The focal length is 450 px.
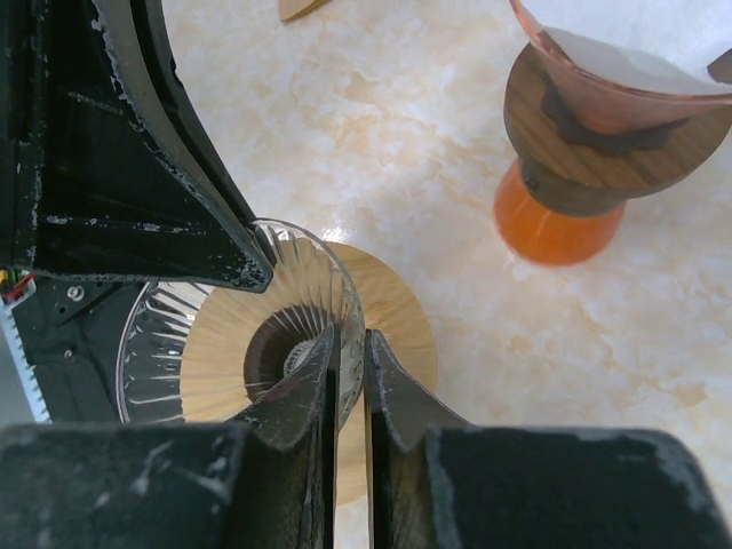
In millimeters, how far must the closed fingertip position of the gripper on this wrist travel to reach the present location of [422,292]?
202

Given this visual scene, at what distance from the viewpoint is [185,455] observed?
0.033 meters

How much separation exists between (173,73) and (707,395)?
35.2 centimetres

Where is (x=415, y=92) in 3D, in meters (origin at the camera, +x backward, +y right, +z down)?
(-0.394, 0.044, -0.164)

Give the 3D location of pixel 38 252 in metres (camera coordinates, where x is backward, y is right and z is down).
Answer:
(-0.135, -0.100, -0.008)

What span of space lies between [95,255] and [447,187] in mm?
276

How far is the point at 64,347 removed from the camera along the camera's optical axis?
15.12 inches

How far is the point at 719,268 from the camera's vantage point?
310mm

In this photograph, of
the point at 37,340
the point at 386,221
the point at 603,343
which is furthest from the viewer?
the point at 37,340

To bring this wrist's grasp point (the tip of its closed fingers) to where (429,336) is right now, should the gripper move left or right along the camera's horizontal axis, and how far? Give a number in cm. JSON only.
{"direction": "right", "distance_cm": 3.2}

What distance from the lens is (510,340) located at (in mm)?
324

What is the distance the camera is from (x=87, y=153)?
0.416ft

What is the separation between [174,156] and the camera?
0.129m

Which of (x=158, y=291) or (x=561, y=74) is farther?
(x=158, y=291)

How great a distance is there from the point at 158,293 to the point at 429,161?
9.96 inches

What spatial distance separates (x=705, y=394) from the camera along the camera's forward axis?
0.292 meters

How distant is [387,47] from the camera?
41.3 centimetres

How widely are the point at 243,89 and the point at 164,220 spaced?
0.332 metres

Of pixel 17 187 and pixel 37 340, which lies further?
pixel 37 340

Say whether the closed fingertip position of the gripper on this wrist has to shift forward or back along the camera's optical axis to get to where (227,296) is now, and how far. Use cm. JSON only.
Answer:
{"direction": "forward", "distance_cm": 5.0}

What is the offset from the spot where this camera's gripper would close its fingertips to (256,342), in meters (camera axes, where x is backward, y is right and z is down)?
(-0.050, -0.045, 0.008)

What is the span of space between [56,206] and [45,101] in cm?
3.6

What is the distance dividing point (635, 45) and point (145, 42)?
0.140 metres

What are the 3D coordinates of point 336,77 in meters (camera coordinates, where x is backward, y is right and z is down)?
(-0.415, -0.027, -0.187)

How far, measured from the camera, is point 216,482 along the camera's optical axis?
32 millimetres

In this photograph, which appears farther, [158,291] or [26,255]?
[158,291]

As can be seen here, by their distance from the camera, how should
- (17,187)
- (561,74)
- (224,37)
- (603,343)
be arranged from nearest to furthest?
1. (17,187)
2. (561,74)
3. (603,343)
4. (224,37)
